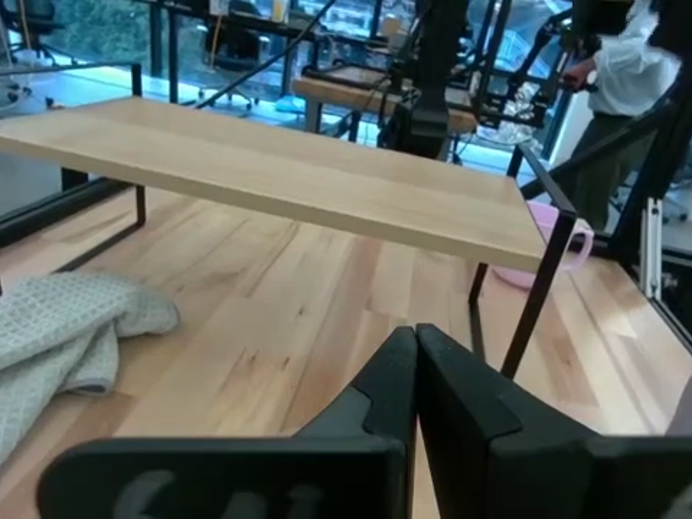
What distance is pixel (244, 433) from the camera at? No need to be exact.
Approx. 32 centimeters.

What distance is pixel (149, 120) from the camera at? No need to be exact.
Approx. 42 centimeters.

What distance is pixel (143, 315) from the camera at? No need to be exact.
Approx. 37 centimeters.

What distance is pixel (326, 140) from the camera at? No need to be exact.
Approx. 47 centimeters.

